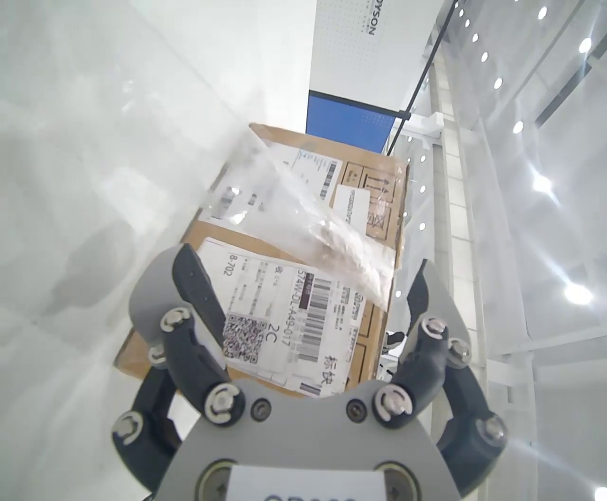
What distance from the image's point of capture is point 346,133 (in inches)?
95.23

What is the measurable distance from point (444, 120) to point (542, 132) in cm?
239.1

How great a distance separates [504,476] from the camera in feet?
10.65

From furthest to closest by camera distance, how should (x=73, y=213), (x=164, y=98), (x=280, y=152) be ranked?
(x=280, y=152) > (x=164, y=98) > (x=73, y=213)

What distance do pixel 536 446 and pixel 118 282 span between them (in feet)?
17.94

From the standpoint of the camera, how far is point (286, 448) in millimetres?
50

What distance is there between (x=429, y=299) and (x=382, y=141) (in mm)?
2657

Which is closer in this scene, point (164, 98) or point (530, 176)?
point (164, 98)

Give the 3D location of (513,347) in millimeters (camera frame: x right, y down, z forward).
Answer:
(3581, 1699, 3747)

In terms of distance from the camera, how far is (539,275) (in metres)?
3.61

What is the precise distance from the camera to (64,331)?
0.324ft

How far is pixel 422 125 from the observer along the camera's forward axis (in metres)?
5.78

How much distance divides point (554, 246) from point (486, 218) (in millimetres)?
1526

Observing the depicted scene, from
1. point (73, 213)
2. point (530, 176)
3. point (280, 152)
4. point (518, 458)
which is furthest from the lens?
point (530, 176)

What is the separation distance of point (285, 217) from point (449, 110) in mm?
7950

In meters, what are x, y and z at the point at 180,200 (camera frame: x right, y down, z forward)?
(-0.092, -0.035, 0.158)

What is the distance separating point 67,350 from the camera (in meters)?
0.10

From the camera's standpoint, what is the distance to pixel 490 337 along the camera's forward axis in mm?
4260

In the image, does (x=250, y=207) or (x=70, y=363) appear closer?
(x=70, y=363)

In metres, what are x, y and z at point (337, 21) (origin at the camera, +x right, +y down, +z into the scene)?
(0.214, -1.808, 1.678)

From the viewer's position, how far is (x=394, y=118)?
7.048 feet

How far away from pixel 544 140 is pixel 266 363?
6089mm

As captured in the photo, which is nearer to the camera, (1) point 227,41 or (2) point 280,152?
(1) point 227,41
